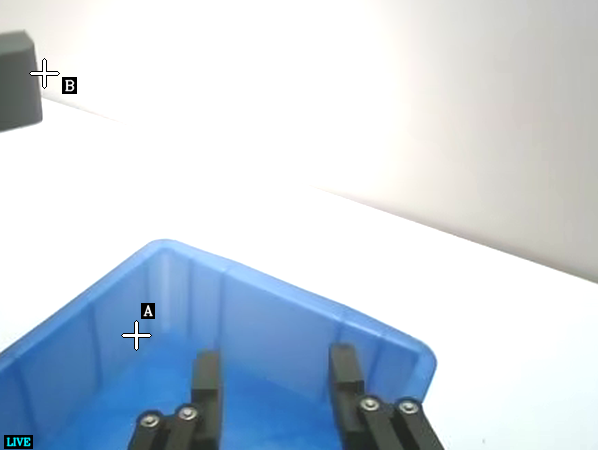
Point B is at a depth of 64 centimetres.
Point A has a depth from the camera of 33 centimetres.
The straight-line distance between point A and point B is 46 centimetres.
